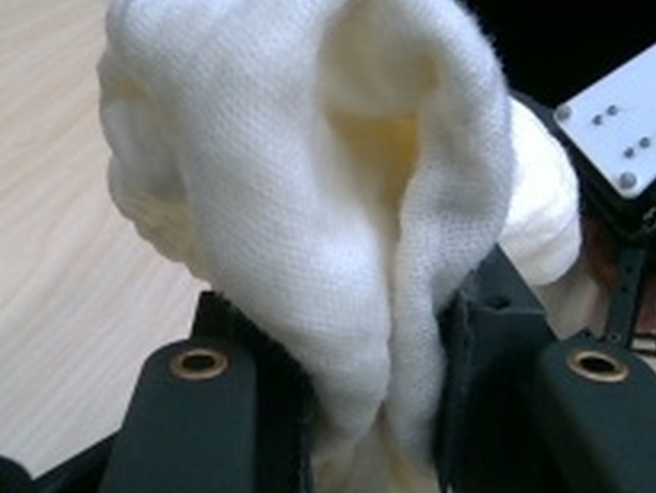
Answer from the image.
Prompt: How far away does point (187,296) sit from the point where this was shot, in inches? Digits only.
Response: 13.7

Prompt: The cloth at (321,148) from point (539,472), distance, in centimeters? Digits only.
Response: 4.2

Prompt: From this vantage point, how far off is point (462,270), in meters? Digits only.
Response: 0.083

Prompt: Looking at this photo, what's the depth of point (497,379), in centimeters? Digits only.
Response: 8.1

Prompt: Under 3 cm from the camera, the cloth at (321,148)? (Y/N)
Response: N.

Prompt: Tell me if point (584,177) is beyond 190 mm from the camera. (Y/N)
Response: Y.

